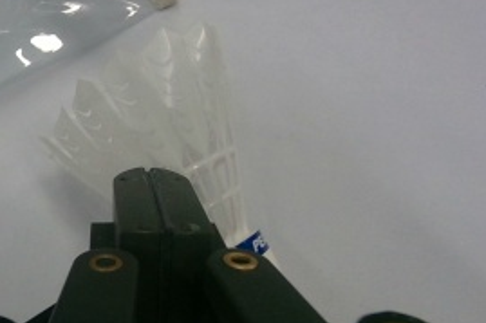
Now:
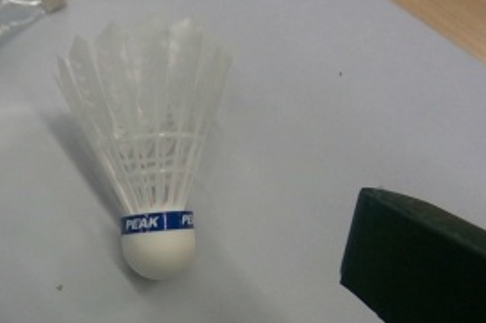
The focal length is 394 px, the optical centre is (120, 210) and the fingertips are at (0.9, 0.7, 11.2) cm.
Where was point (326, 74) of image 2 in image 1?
[470, 86]
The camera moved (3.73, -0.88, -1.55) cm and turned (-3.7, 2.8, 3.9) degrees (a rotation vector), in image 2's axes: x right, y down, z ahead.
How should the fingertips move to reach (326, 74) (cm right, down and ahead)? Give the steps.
In image 1: (470, 86)
Lens distortion: small
Without the rotation = (470, 86) rotated by (3.7, -2.8, -3.9) degrees = (435, 40)
Parallax in x = 435 - 326 = 109 px
Pixels from centre = 435 - 120 = 315 px
Depth = (focal length * move right - pixels from centre * move ahead) / parallax = (394 * 3.73 - 315 * (-1.55)) / 109 = (1469.62 - (-488.25)) / 109 = 1957.87 / 109 = 18.0 cm
Right of the camera = (x - centre x) * depth / focal length = (326 - 120) * 18.0 / 394 = 9.4 cm
Down from the camera = (y - centre y) * depth / focal length = (74 - 210) * 18.0 / 394 = -6.2 cm
Offset = (right, down, depth) - fingertips = (9.4, -6.2, 18.0) - (0.9, 0.7, 11.2) = (8.5, -6.9, 6.8) cm
Between the fingers? no
